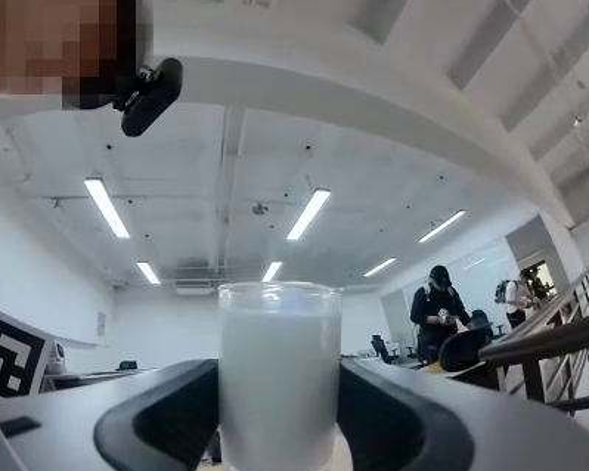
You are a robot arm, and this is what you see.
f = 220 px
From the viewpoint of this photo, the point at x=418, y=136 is 4.0 feet away.
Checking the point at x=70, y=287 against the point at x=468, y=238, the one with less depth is the point at x=70, y=287.
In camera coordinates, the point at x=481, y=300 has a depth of 14.2 feet.
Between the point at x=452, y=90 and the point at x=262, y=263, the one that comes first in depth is the point at x=452, y=90.
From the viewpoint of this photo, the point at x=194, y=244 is 14.2 feet away.
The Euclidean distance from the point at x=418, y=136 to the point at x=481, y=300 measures 17.1 feet.
